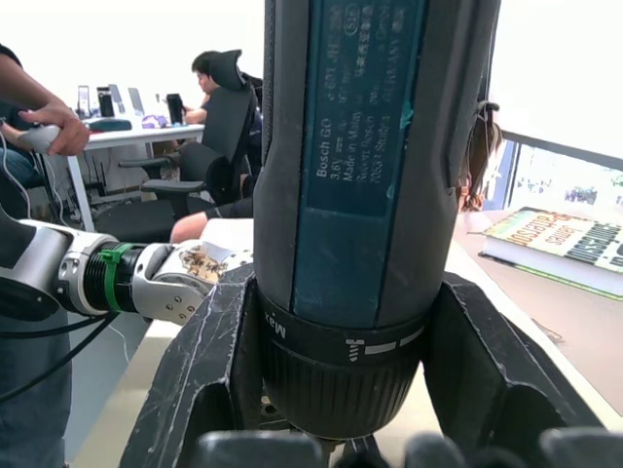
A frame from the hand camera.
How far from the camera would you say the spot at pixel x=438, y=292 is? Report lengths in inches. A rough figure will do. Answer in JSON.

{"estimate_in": 3}

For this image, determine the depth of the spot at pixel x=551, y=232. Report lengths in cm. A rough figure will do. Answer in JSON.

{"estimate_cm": 50}

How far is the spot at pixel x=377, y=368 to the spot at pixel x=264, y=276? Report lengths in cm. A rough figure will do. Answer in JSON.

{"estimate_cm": 3}

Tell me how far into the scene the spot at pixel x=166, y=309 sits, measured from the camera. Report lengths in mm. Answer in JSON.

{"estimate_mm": 292}

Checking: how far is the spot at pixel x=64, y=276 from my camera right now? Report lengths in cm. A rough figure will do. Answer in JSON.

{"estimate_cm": 30}

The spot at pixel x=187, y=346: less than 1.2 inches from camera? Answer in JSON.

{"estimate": false}

